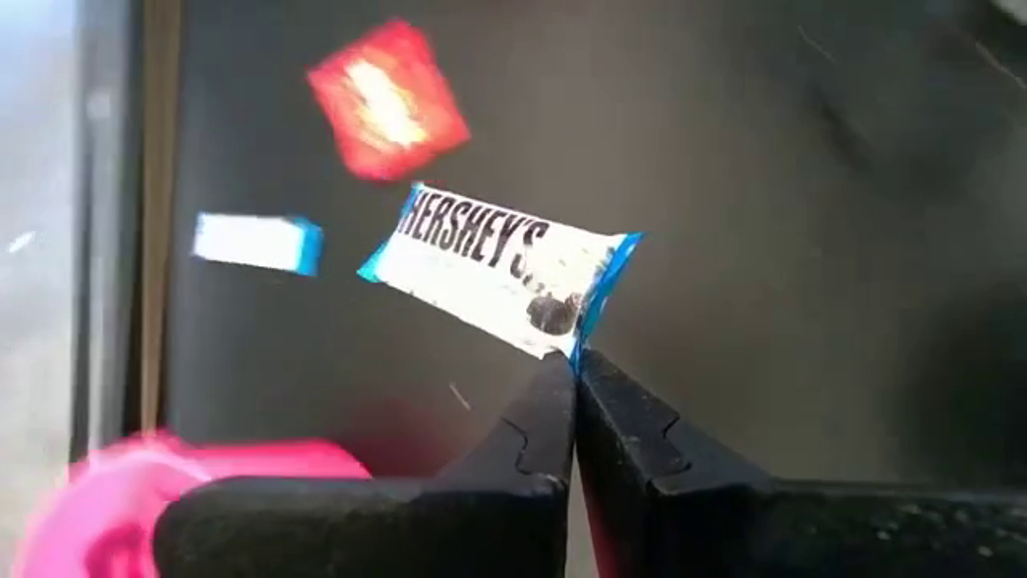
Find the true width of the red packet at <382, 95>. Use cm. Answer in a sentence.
The red packet at <382, 95> measures 8.5 cm across.
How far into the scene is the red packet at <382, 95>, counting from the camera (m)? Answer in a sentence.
The red packet at <382, 95> lies at roughly 0.345 m from the camera.
